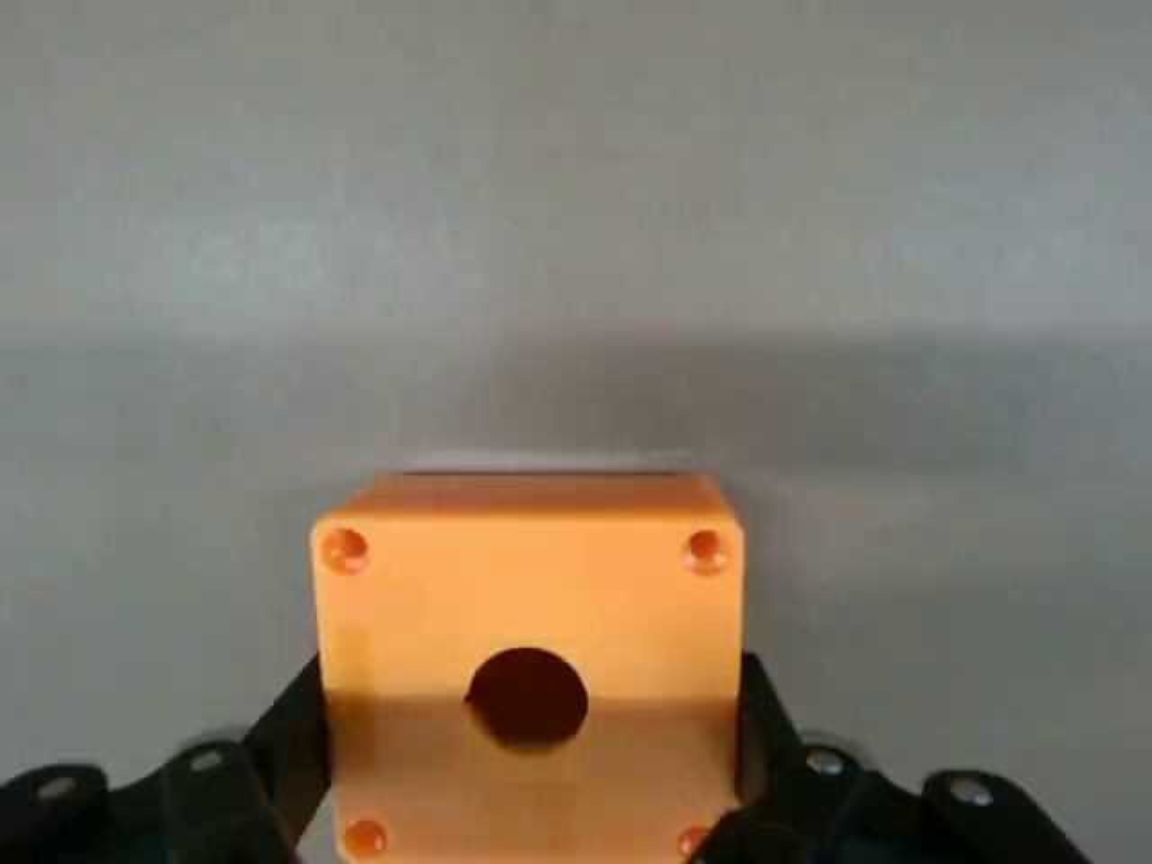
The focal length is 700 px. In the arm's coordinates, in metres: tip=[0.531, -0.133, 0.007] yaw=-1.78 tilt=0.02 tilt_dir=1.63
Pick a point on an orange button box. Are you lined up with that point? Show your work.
Orange button box: pixel (528, 594)
Spot straight below the gripper: (542, 668)
Gap right in the image ≈ 0.001 m
Gap up in the image ≈ 0.028 m
Image right, in the arm's axes = (cos(yaw), sin(yaw)) = (cos(-1.78), sin(-1.78)) = (-0.208, -0.978)
Image up, in the arm's axes = (-sin(yaw), cos(yaw)) = (0.978, -0.208)
Move = gap right · image right + gap up · image up = 0.001 · (-0.208, -0.978) + 0.028 · (0.978, -0.208) = (0.027, -0.007) m
New position = tip + move = (0.531, -0.133) + (0.027, -0.007) = (0.558, -0.140) m
Length of the move = √(0.027² + (-0.007)²) = 0.028 m
Lined up (within 0.02 m)? 0.028 ≥ 0.02, so no
